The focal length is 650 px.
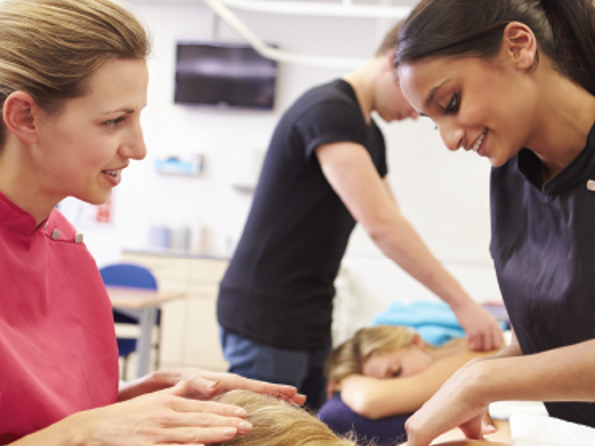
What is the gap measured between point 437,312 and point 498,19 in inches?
76.4

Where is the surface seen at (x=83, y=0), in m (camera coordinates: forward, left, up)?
(0.89, 0.29, 0.30)

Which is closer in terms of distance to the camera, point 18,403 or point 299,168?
point 18,403

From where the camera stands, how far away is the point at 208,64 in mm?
5349

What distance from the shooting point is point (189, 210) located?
5501mm

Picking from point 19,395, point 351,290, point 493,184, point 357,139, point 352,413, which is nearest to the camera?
point 19,395

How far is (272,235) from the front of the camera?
1.67 m

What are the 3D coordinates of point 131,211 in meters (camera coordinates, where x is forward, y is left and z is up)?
(5.58, 1.41, 0.10)

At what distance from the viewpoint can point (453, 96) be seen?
3.22 ft

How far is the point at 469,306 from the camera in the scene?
5.33ft

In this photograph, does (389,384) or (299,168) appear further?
(389,384)

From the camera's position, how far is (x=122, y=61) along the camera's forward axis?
0.90m

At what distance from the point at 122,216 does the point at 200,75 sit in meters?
1.37

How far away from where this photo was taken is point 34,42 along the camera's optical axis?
2.80 feet

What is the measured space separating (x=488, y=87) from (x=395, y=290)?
4382mm

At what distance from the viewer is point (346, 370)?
2171 mm

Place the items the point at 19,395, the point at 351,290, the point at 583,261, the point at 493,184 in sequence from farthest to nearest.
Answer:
the point at 351,290, the point at 493,184, the point at 583,261, the point at 19,395

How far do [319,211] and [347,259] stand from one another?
3.64 metres

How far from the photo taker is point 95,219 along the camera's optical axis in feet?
18.4

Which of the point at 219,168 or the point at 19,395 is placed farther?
the point at 219,168

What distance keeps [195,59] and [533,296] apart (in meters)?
4.68

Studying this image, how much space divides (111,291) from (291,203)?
1.84 meters

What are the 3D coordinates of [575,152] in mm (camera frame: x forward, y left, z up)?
(1040, -448, 114)
